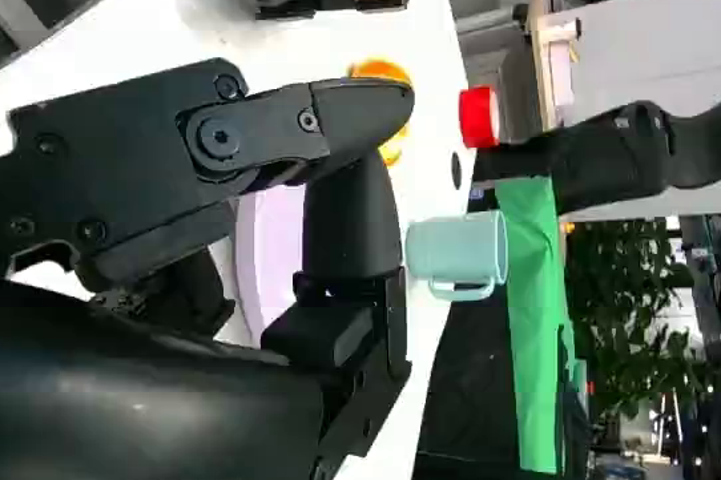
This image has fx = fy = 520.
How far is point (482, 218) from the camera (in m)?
0.55
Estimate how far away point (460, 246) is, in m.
0.54
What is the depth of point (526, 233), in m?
1.12
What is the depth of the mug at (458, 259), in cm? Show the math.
Real span: about 9.0 cm
Endpoints: (453, 218), (463, 301)
Span in pixels = sqrt((463 - 453)^2 + (301 - 218)^2) = 84 px
Depth = focal length * real span / span in pixels = 520 * 9.0 / 84 = 55.7 cm
